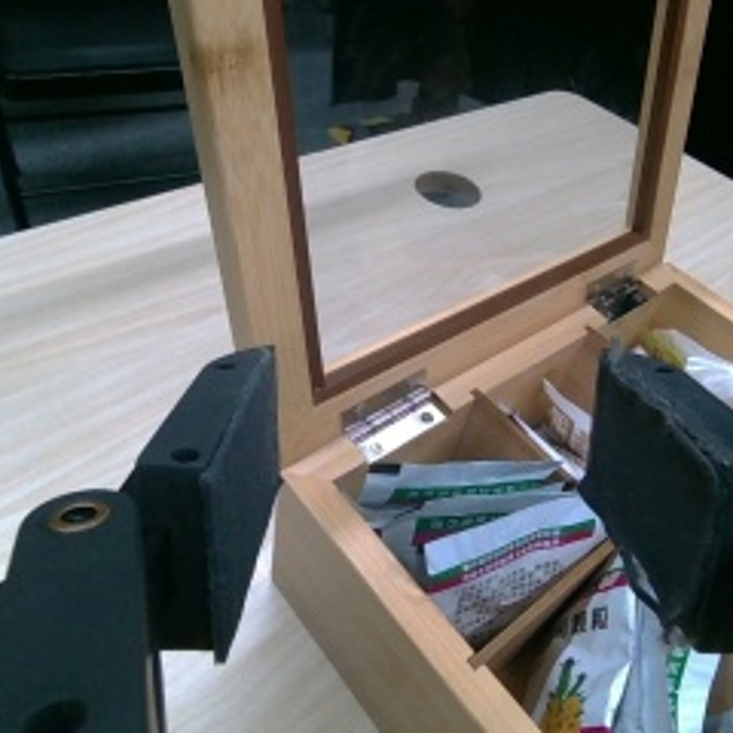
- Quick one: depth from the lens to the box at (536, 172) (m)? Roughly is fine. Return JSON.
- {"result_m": 0.25}
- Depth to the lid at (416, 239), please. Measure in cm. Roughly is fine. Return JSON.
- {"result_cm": 22}
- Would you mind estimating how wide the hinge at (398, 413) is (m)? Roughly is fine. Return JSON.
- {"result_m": 0.02}
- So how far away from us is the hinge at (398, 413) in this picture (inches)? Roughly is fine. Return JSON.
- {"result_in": 9}
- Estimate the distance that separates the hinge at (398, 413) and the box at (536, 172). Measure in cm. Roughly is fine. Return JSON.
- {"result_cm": 11}
